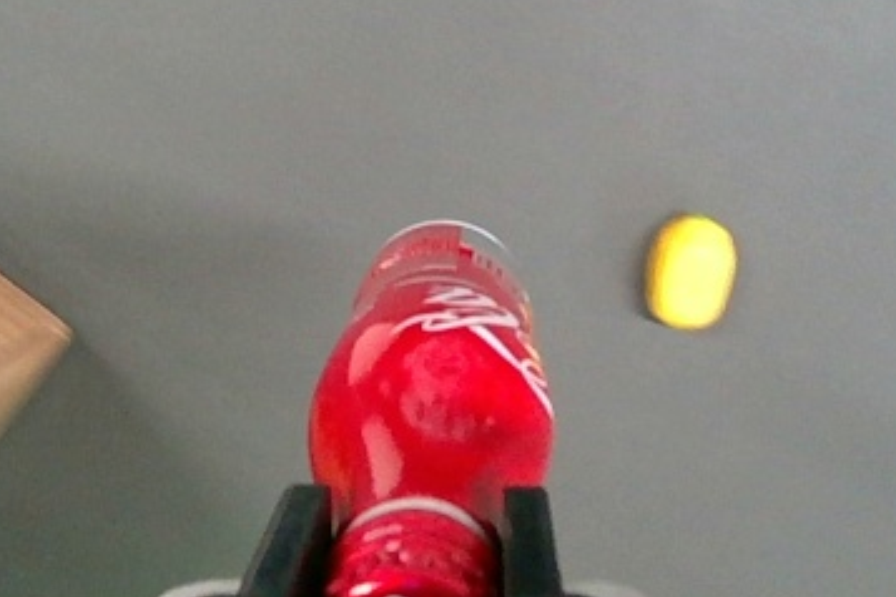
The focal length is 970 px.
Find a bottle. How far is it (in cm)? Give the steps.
Pixel: (432, 407)
Endpoints: (322, 482), (540, 482)
Apparent size = 540 - 322 = 218 px
Physical size ≈ 3.9 cm
Distance = focal length · physical size / apparent size = 970 · 3.9 / 218 = 17.4 cm
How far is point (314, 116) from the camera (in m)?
0.680
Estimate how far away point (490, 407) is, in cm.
17.4
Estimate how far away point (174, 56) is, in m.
0.673
